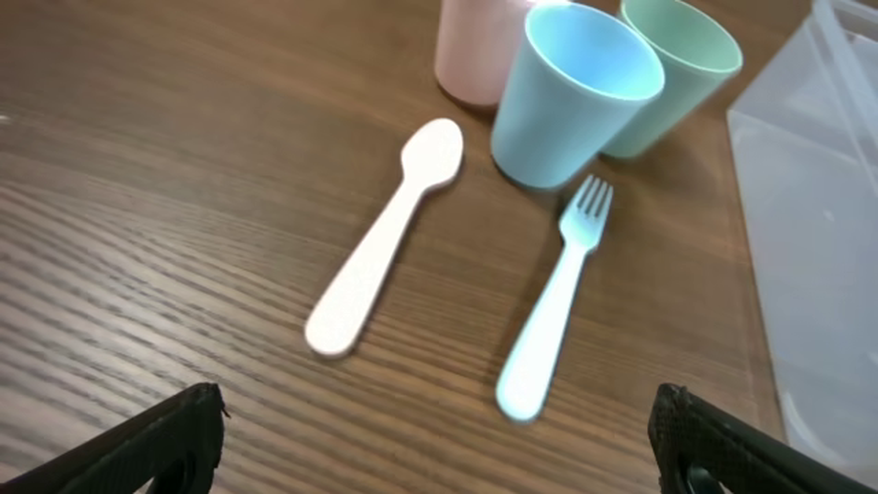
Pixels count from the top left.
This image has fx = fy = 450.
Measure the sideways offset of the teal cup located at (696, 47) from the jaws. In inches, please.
6.6 inches to the right

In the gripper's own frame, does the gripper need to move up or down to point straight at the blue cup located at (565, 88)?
Up

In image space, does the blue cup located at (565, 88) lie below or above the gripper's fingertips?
Above

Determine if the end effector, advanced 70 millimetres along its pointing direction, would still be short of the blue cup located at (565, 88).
Yes

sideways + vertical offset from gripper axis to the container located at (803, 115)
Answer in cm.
24.2 centimetres to the right, 2.2 centimetres up

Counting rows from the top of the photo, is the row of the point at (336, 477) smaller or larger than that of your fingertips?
Larger

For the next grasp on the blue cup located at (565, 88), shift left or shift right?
Right

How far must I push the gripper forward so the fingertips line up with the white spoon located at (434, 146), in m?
0.196 metres

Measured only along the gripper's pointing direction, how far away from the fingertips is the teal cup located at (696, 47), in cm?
24.7 centimetres

